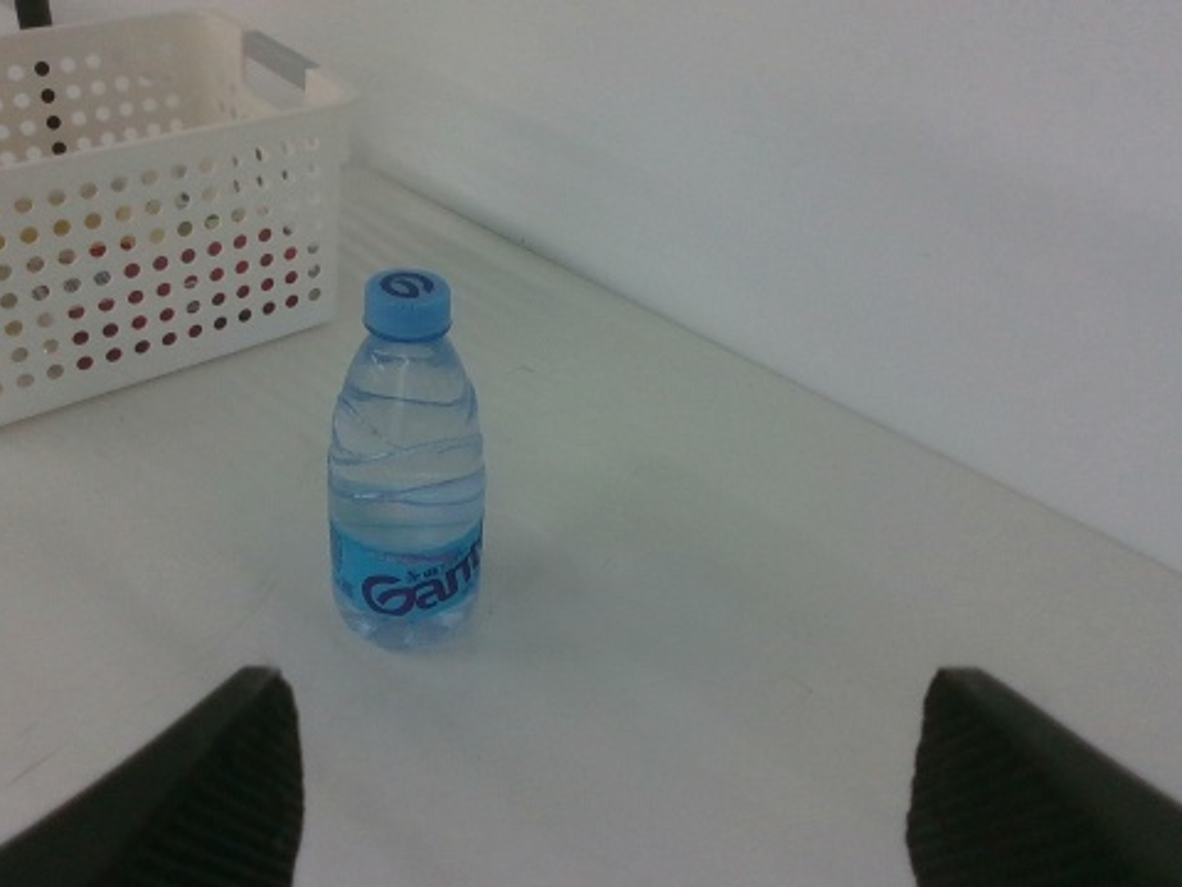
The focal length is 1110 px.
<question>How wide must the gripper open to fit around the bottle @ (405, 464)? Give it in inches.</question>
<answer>roughly 2.3 in</answer>
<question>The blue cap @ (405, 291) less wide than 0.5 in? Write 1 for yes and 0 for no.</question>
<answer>0</answer>
